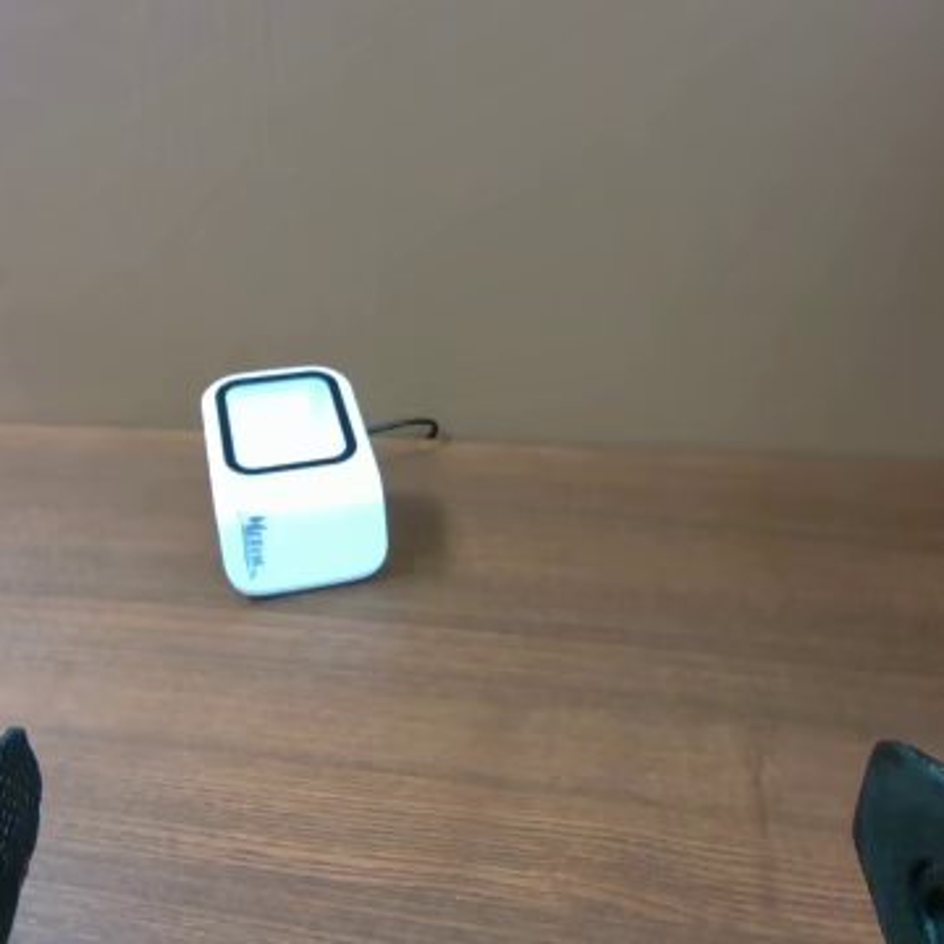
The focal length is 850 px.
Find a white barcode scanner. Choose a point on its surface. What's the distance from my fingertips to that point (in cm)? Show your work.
Where the fingertips would meet: at (445, 782), depth: about 9.5 cm
White barcode scanner: at (289, 457), depth: about 46.4 cm
Ahead = object depth - fingertip depth = 46.4 - 9.5 = 36.9 cm
Right of the fingertips: about -8.6 cm
Down from the fingertips: about -4.2 cm
Distance = sqrt(ahead^2 + right^2 + down^2) = sqrt(36.9^2 + (-8.6)^2 + (-4.2)^2) = 38.1 cm
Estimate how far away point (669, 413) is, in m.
0.613
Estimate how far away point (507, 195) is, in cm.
56.2
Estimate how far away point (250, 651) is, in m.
0.419
